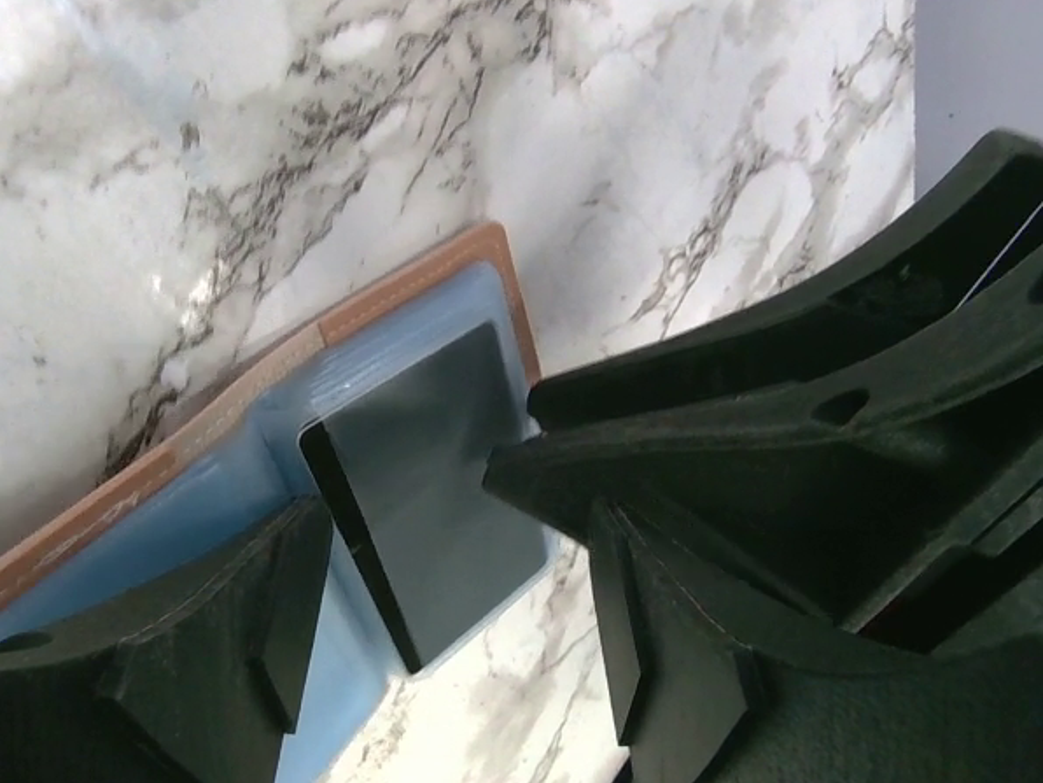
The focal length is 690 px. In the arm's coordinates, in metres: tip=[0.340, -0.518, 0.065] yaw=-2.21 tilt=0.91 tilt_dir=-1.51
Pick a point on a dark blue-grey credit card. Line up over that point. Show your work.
Dark blue-grey credit card: at (440, 480)
Where the gripper would land: (400, 486)
Gap right in the picture ≈ 0.012 m
Gap up in the picture ≈ -0.002 m
Picture right, in the arm's axes = (cos(yaw), sin(yaw)) = (cos(-2.21), sin(-2.21)) = (-0.597, -0.803)
Picture up, in the arm's axes = (-sin(yaw), cos(yaw)) = (0.803, -0.597)
Move = gap right * picture right + gap up * picture up = 0.012 * (-0.597, -0.803) + (-0.002) * (0.803, -0.597) = (-0.009, -0.008) m
New position = tip + move = (0.340, -0.518) + (-0.009, -0.008) = (0.331, -0.526) m
Length of the move = sqrt((-0.009)^2 + (-0.008)^2) = 0.012 m
Lined up before moving (within 0.02 m)? 0.012 < 0.02, so yes
